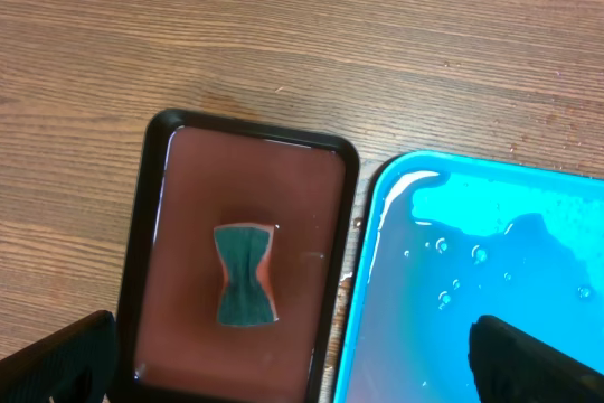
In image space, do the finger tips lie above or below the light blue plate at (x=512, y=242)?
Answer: Below.
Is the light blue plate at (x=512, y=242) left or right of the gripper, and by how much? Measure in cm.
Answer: Right: 20.9 cm.
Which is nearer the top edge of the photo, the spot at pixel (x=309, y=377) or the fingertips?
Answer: The fingertips.
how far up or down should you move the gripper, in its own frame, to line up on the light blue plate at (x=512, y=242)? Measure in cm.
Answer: Down: 11.4 cm.
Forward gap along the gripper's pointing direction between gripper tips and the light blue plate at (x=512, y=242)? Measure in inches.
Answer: 8.8 in.
